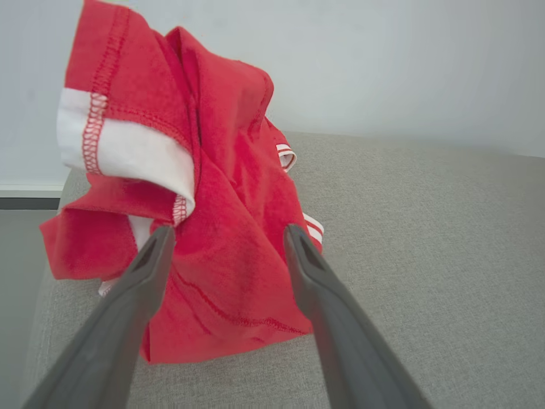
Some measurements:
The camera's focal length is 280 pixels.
For this image, determine the depth of the spot at pixel (498, 320). Use m. Return JSON. -> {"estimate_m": 0.225}
Compute the depth of the spot at pixel (311, 61) in camera coordinates. Use m. Return JSON. -> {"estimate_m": 0.444}
How far is the spot at pixel (210, 371) from the spot at pixel (311, 61) in m? Return JSON. -> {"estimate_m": 0.441}
